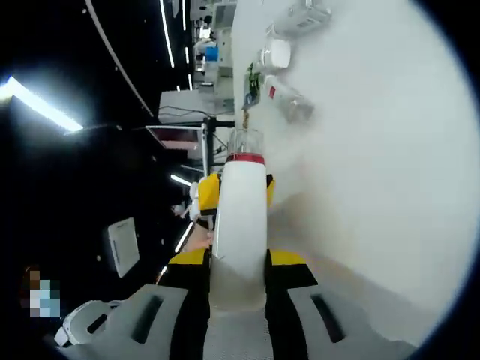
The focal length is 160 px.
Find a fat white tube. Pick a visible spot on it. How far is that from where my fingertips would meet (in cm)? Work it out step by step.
Where the fingertips would meet: at (250, 245), depth ≈ 12.8 cm
Fat white tube: at (237, 283), depth ≈ 8.6 cm
Forward = object depth - fingertip depth = 8.6 - 12.8 = -4.2 cm
Right of the fingertips ≈ -1.2 cm
Down from the fingertips ≈ 0.9 cm
Straight-line distance = sqrt(forward^2 + right^2 + down^2) = sqrt((-4.2)^2 + (-1.2)^2 + 0.9^2) = 4.5 cm
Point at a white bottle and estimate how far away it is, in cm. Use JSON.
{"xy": [292, 104], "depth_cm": 12.9}
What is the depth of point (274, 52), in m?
0.144
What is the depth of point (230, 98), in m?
3.669
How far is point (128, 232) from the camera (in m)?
2.366
